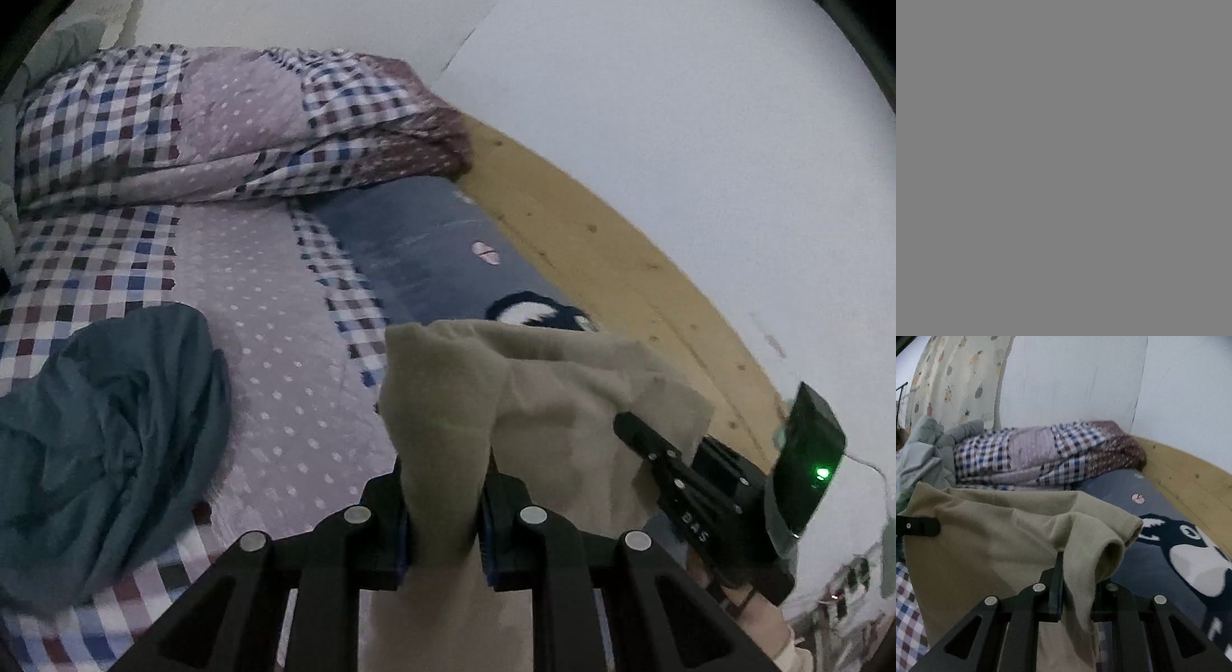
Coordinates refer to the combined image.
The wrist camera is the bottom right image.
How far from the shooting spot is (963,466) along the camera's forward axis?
2.316 ft

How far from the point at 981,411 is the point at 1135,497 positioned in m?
1.26

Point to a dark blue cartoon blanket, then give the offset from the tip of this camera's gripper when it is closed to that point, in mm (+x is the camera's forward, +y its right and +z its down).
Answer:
[1193,568], offset (78, 230, 70)

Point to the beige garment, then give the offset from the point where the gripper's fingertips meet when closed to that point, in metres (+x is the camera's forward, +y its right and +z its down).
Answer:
[995, 536], offset (0.017, -0.078, -0.014)

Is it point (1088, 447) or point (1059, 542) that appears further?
point (1088, 447)

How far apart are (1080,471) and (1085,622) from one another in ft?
2.49

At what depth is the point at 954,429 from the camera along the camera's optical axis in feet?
2.20

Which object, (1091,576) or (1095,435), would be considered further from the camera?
(1095,435)

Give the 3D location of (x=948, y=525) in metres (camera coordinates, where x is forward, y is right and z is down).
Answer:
(0.143, -0.131, 0.021)

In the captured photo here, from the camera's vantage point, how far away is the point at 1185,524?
0.37m

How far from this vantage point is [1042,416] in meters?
1.07

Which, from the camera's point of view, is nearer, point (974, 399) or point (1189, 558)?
point (1189, 558)

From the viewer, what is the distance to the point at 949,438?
64.4cm

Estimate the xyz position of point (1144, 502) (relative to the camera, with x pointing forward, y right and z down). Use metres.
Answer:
(0.505, 0.278, -0.010)

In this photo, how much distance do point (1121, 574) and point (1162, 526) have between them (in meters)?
0.19

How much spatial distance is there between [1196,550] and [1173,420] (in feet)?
2.48

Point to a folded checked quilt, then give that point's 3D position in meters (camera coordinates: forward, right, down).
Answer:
(1038, 457), at (0.732, -0.120, -0.222)

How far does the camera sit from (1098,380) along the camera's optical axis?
3.073ft

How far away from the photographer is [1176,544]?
0.932 ft

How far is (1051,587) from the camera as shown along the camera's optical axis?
0.08 m
